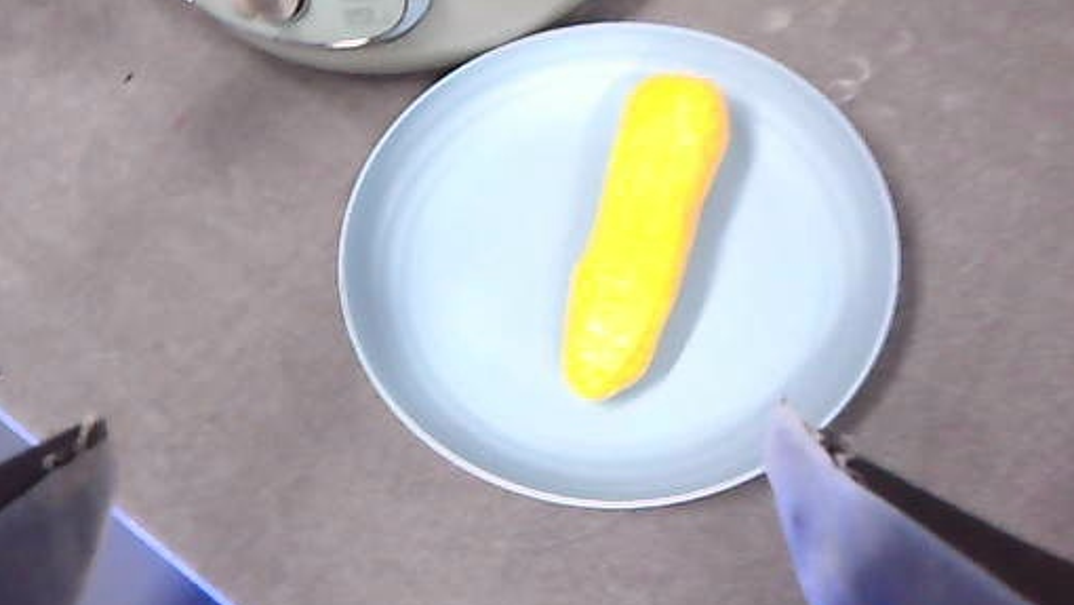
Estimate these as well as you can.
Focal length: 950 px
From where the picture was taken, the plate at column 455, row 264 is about 14.7 in away.
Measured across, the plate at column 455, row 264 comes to 7.9 in.
